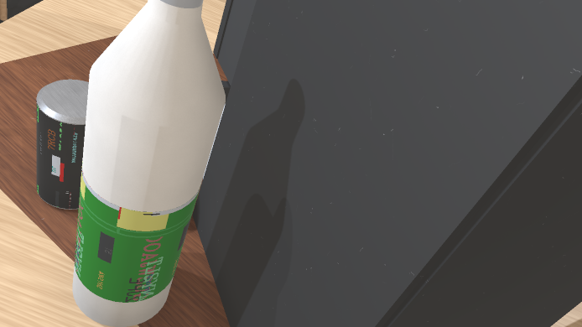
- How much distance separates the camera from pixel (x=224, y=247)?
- 48.5 centimetres
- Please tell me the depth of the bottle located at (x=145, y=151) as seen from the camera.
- 31.2 centimetres
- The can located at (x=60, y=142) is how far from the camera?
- 45.5 centimetres
